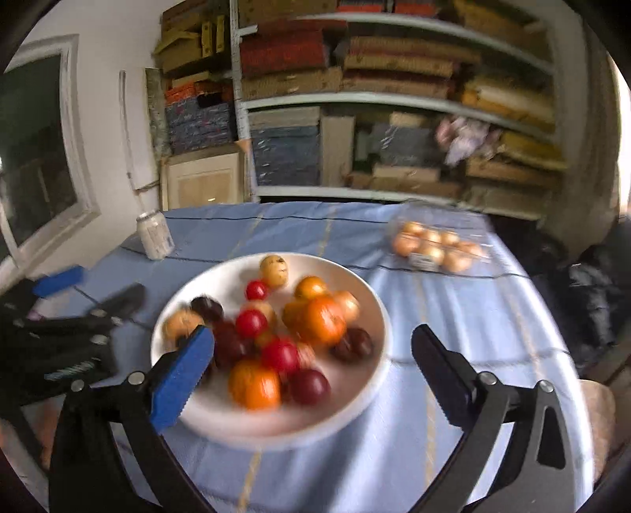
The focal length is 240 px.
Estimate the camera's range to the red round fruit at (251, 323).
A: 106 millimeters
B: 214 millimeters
B
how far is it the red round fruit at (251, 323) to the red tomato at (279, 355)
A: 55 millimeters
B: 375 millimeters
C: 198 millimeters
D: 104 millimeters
A
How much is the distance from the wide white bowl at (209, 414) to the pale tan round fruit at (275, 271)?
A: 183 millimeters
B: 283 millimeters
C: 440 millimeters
A
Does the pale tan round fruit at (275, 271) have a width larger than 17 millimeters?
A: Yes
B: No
A
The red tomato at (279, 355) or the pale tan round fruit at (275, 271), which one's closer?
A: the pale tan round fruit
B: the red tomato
B
